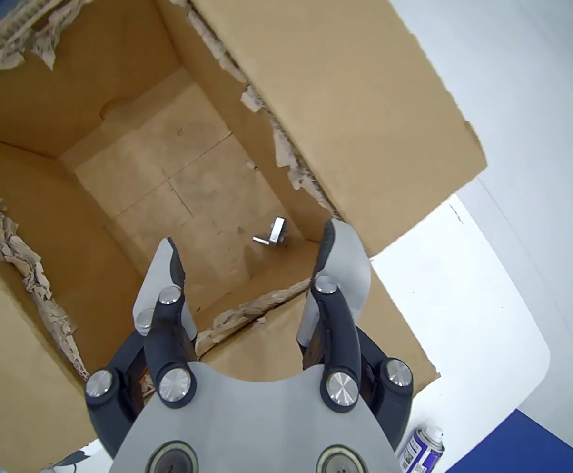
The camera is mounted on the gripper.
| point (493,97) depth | 1.12 metres. |
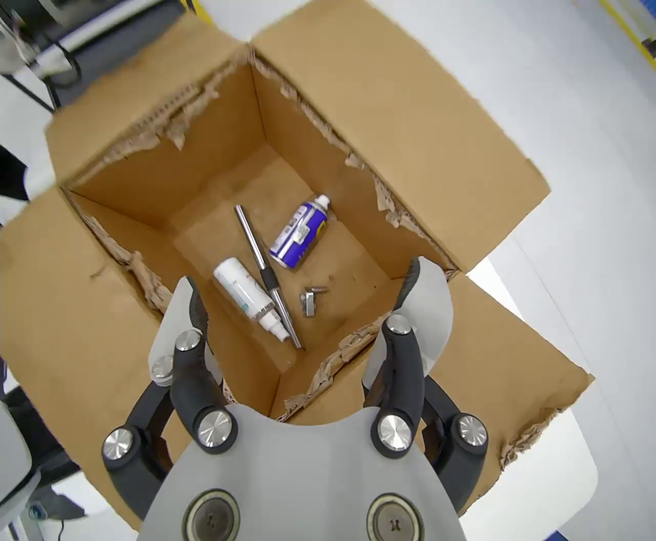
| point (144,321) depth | 0.20 metres. |
